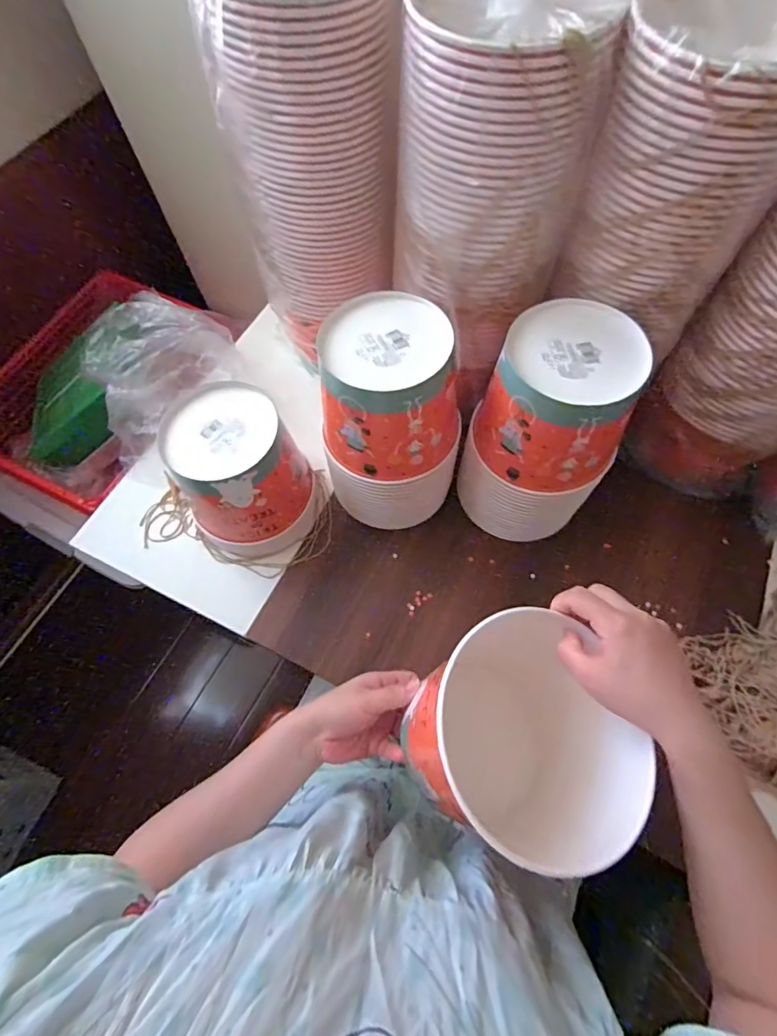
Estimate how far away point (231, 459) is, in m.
0.529
